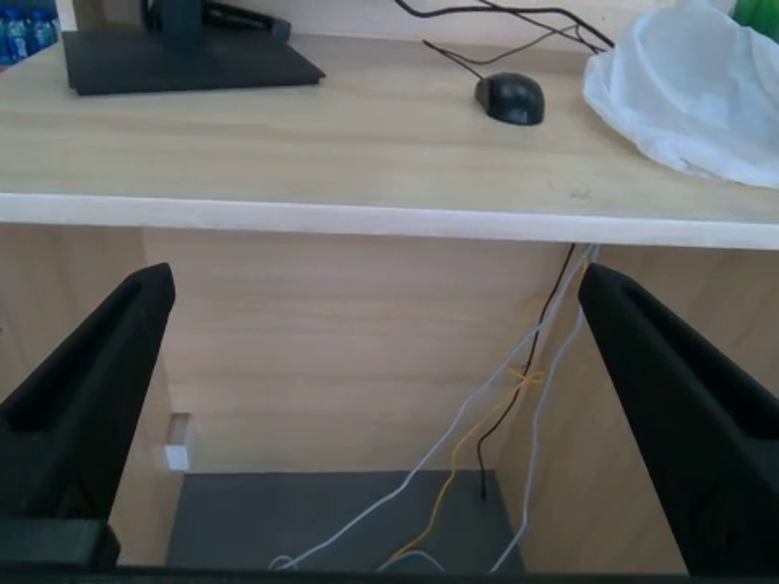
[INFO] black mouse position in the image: (510,98)
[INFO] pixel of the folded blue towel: folded blue towel not found
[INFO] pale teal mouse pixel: not in frame
